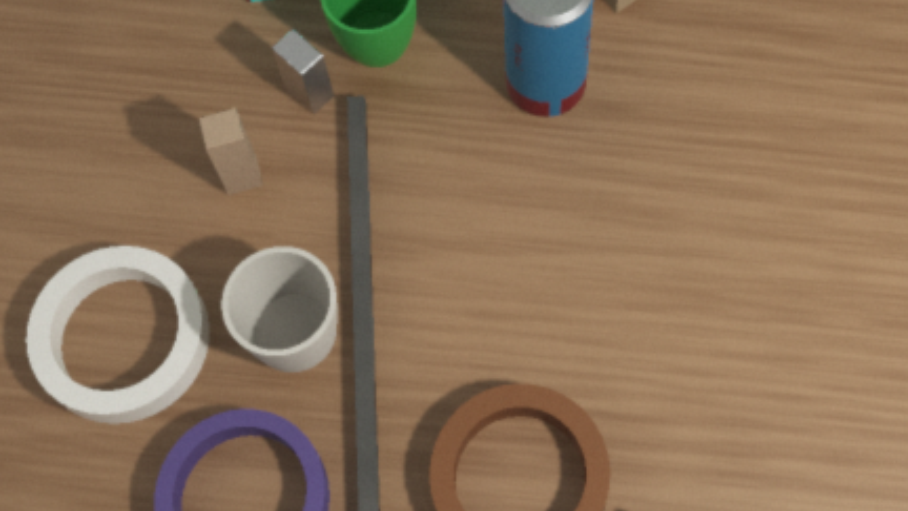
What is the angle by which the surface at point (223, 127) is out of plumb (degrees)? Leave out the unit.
90
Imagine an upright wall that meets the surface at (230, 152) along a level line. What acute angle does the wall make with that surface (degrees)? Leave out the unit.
1
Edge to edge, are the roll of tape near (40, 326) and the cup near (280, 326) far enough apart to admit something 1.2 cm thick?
yes
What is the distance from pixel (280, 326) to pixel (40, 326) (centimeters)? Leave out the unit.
14.0
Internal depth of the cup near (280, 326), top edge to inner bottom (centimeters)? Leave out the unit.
5.9
